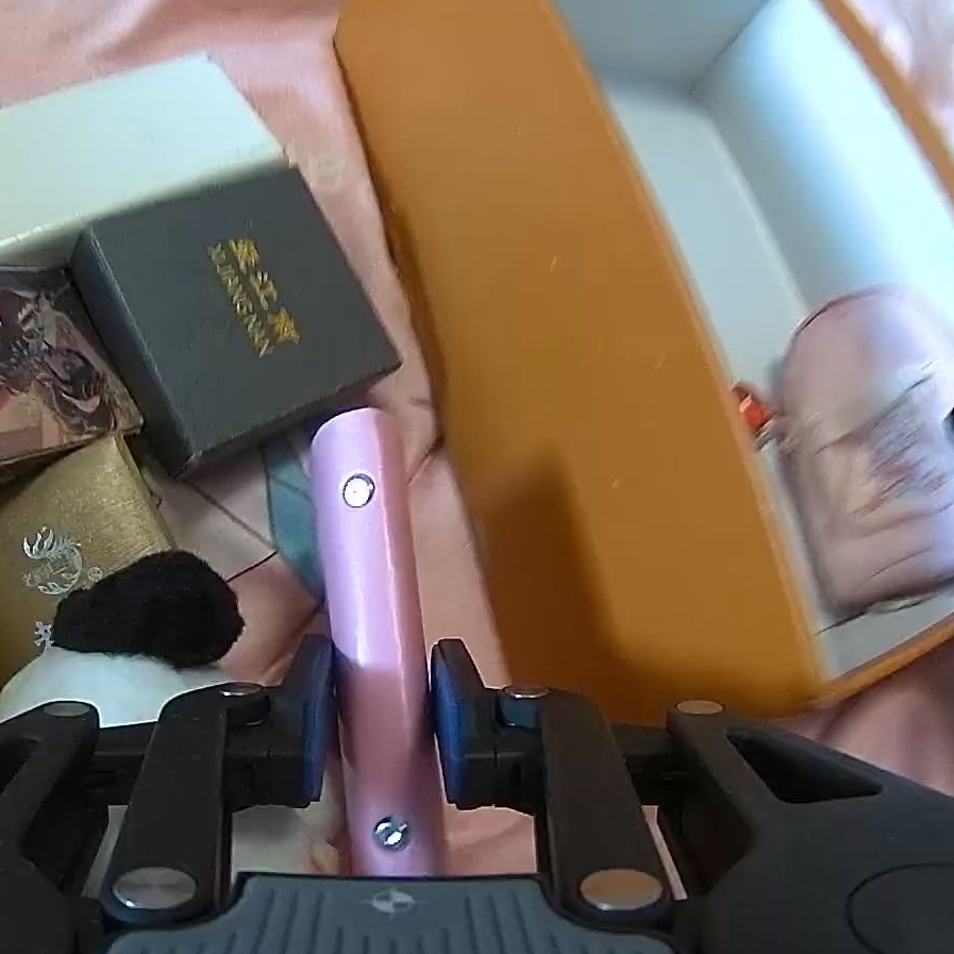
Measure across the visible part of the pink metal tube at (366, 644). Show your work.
Actual size ≈ 1.6 cm
Edge pixels: (334, 648), (422, 639)
Size in pixels = sqrt((422 - 334)^2 + (648 - 639)^2) = 88 px
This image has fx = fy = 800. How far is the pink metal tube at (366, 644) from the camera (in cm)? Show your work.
Distance = focal length * actual size / size in pixels = 800 * 1.6 / 88 = 14.5 cm
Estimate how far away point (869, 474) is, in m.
0.260
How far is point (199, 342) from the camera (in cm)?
20.7
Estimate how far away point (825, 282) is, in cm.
33.6
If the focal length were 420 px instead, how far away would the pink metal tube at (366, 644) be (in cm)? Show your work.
Distance = focal length * actual size / size in pixels = 420 * 1.6 / 88 = 7.6 cm
